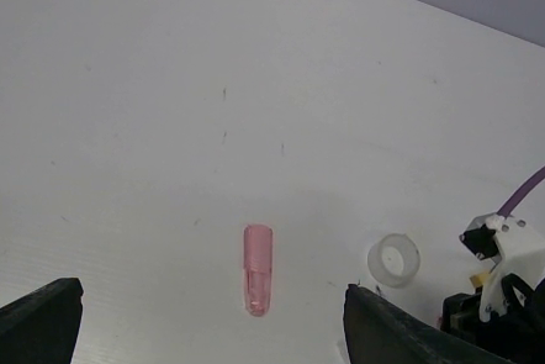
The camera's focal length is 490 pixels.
1. What direction, left or right, puts the gripper in line with the pink stub at pixel (x=258, y=235)?
right
2. what depth is the pink stub at pixel (x=258, y=235) at
Measure in mm. A rough figure will do.
455
